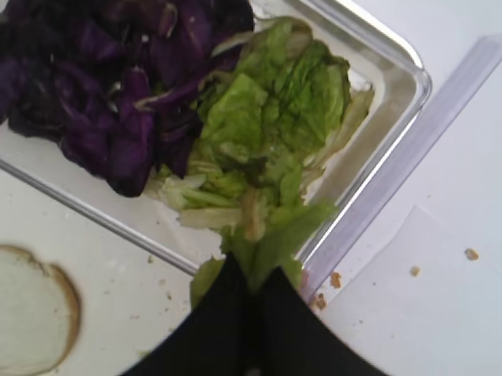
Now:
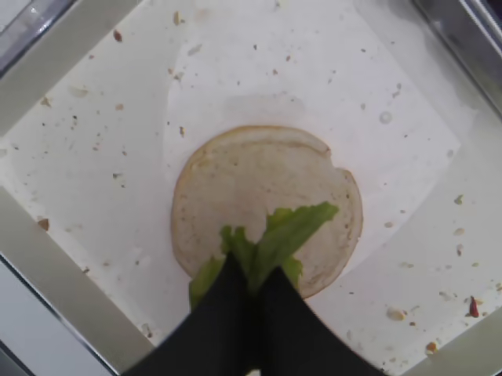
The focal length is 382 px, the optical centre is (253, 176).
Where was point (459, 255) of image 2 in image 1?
[170, 301]
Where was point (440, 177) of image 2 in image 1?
[127, 248]
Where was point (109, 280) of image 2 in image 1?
out of view
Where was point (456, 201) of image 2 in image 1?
[148, 263]
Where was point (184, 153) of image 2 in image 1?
out of view
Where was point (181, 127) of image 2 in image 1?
out of view
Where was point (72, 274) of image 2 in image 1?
out of view
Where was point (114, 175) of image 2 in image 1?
out of view
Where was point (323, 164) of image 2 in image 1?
[21, 271]
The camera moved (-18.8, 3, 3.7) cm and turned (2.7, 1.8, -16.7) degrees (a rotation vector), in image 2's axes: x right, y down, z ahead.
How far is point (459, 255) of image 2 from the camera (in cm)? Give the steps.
In image 1: (170, 301)
Lens distortion: small
Corrected for the turn = (170, 301) rotated by (-2.7, -1.8, 16.7) degrees = (120, 290)
Parallax in x = 120 - 459 = -339 px
Pixels from centre = 120 - 253 = -133 px
Depth = (focal length · move right - pixels from centre · move ahead) / parallax = (382 · (-18.8) - (-133) · 3.7) / (-339) = (-7181.6 - (-492.1)) / (-339) = -6689.5 / (-339) = 19.7 cm
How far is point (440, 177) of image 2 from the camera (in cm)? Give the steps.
In image 1: (127, 248)
Lens distortion: small
Corrected for the turn = (127, 248) rotated by (-2.7, -1.8, 16.7) degrees = (94, 226)
Parallax in x = 94 - 440 = -346 px
Pixels from centre = 94 - 253 = -159 px
Depth = (focal length · move right - pixels from centre · move ahead) / parallax = (382 · (-18.8) - (-159) · 3.7) / (-346) = (-7181.6 - (-588.3)) / (-346) = -6593.3 / (-346) = 19.1 cm
